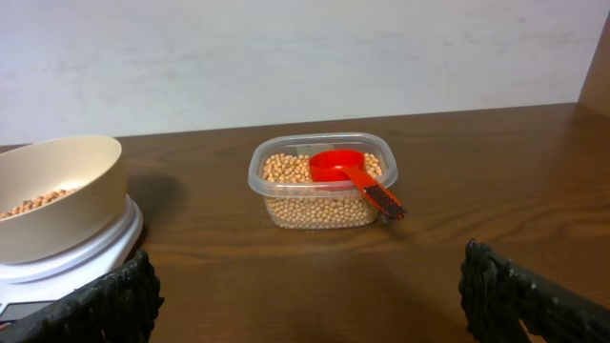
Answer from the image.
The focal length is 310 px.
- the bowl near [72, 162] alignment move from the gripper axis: left 28.1 cm, down 7.6 cm
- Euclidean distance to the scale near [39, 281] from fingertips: 31.7 cm
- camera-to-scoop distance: 32.3 cm
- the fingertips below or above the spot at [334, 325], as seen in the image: above
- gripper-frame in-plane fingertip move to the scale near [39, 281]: left 24.5 cm, down 14.1 cm
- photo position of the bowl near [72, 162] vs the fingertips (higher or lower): higher
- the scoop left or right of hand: right
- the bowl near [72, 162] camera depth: 37.4 cm
